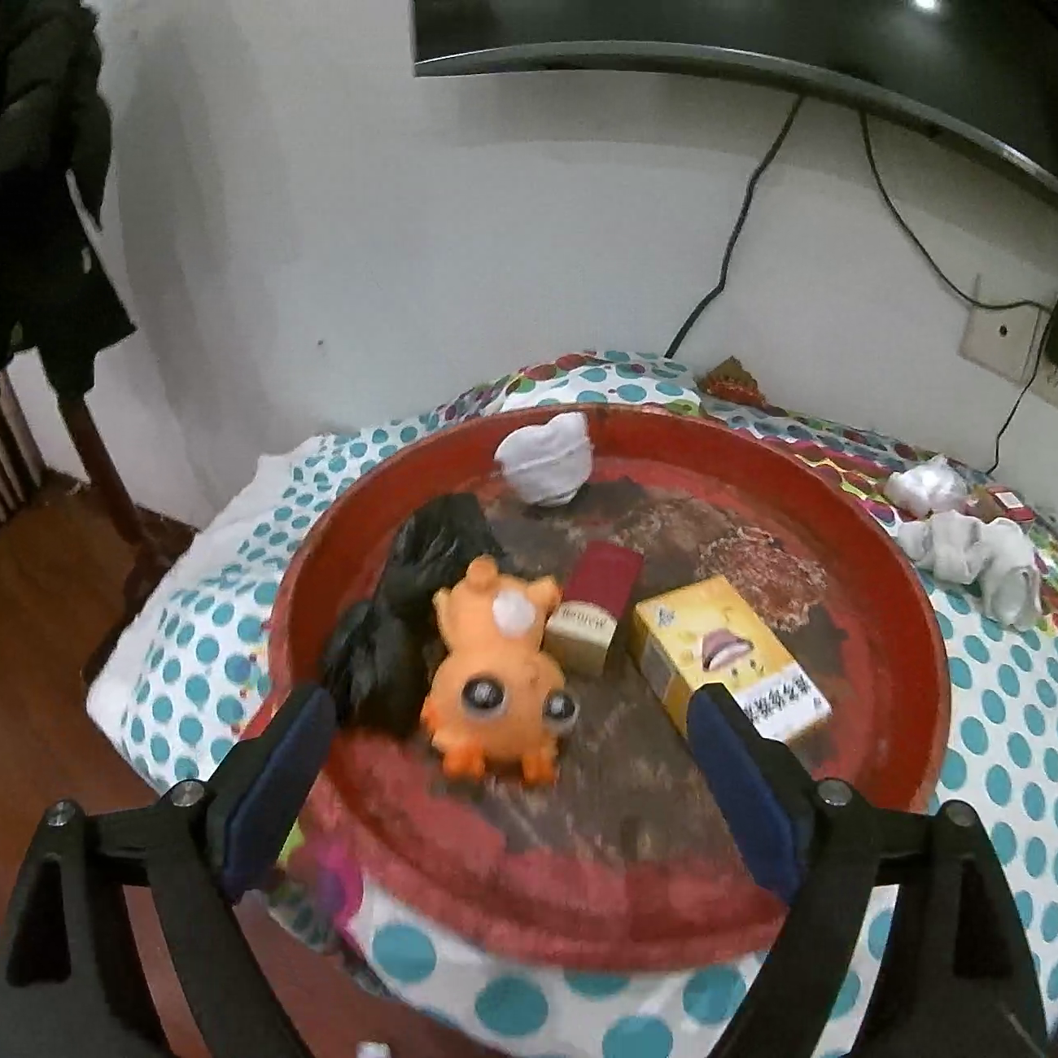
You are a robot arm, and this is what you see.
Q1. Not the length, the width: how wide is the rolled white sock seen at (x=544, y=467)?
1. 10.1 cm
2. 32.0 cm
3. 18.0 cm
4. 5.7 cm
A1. 4

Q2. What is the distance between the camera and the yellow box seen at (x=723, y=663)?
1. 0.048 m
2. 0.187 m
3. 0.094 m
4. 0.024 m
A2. 2

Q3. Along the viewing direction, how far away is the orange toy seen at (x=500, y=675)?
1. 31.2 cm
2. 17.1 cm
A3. 2

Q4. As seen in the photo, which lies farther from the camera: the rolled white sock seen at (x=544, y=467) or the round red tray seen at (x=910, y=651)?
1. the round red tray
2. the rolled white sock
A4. 2

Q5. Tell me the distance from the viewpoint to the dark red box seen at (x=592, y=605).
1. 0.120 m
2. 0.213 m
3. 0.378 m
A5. 2

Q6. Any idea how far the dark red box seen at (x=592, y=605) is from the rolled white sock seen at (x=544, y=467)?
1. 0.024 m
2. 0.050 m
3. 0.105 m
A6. 3

